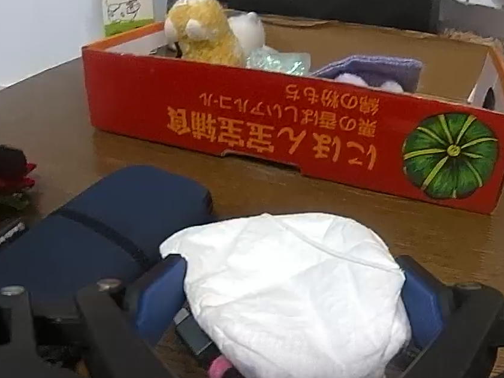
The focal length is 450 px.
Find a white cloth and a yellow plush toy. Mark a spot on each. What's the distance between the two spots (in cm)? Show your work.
White cloth: pixel (296, 300), depth ≈ 11.8 cm
Yellow plush toy: pixel (197, 24), depth ≈ 38.9 cm
Difference across the image ≈ 18.3 cm
Depth difference = 38.9 - 11.8 = 27.1 cm
Distance = √(difference across the image² + depth difference²) = √(18.3² + 27.1²) = 32.7 cm
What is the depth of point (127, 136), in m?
0.345
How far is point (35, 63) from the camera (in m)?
0.856
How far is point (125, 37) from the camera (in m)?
0.368
